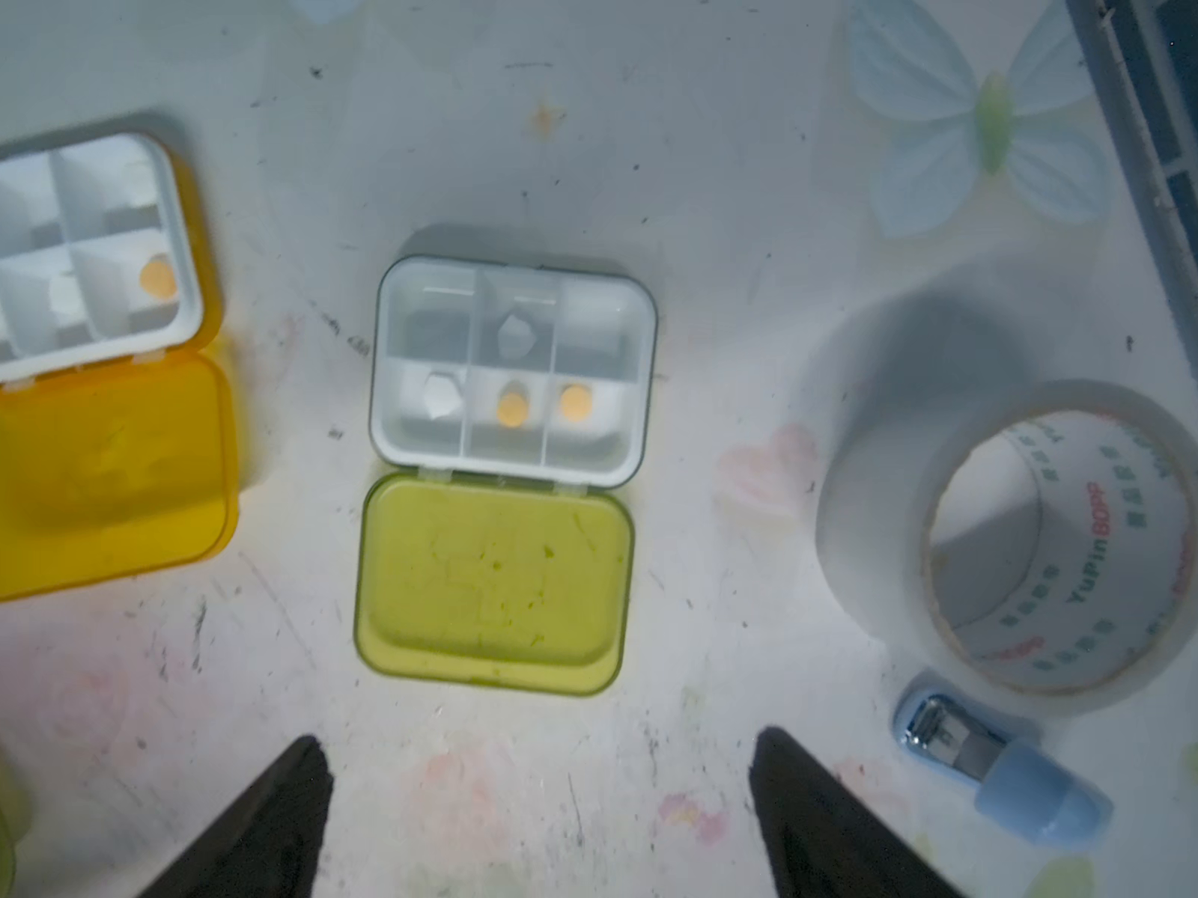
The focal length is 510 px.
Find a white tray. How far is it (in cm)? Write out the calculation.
Position in the image: (448, 304)
Endpoints: (376, 357), (648, 386)
Size in pixels = √((648 − 376)² + (386 − 357)²) = 274 px
Physical size ≈ 9.6 cm
Depth = focal length × physical size ÷ size in pixels = 510 × 9.6 ÷ 274 = 17.9 cm
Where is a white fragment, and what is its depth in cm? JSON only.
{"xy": [442, 391], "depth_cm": 17.9}
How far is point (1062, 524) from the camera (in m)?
0.181
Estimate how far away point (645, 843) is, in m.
0.203
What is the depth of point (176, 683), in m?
0.201
